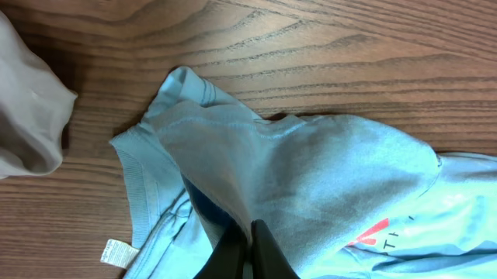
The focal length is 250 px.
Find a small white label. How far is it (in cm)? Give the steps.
Pixel: (119, 253)
Opposite edges: (104, 249), (134, 259)
Size in the image = √((134 - 104)² + (259 - 249)²) = 32 px
Real size ≈ 2.6 cm
Distance from the camera = focal length × real size / size in the image = 250 × 2.6 / 32 = 20.3 cm
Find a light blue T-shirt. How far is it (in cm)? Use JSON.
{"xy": [375, 208], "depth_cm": 20.6}
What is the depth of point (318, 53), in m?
0.190
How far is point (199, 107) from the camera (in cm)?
17.9
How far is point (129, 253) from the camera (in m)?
0.221
